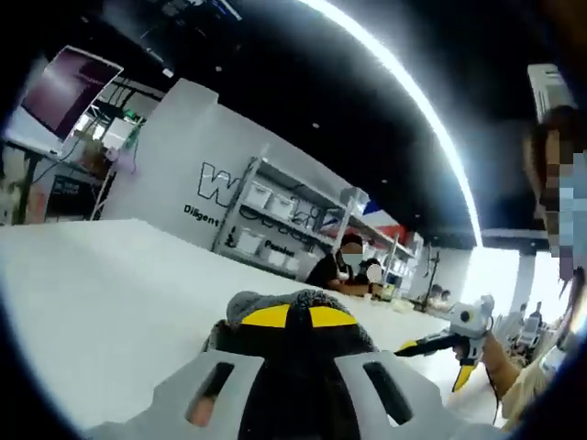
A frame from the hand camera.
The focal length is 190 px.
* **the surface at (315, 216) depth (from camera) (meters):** 3.39
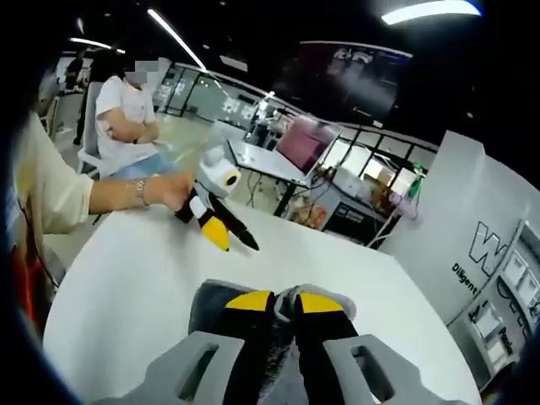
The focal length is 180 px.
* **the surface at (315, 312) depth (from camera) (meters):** 0.08
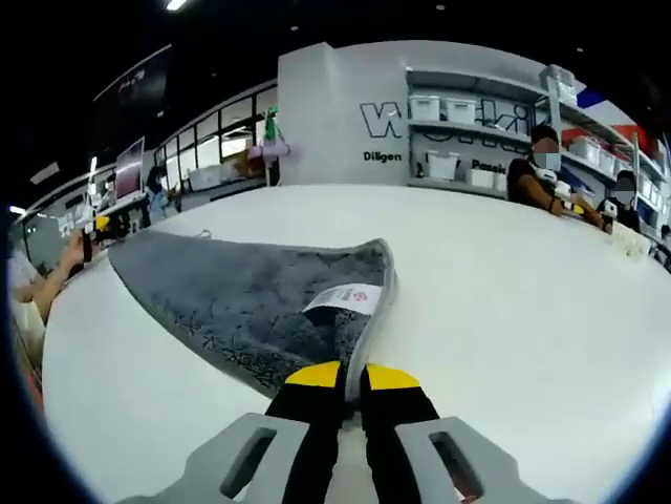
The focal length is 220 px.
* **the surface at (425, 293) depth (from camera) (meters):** 0.19
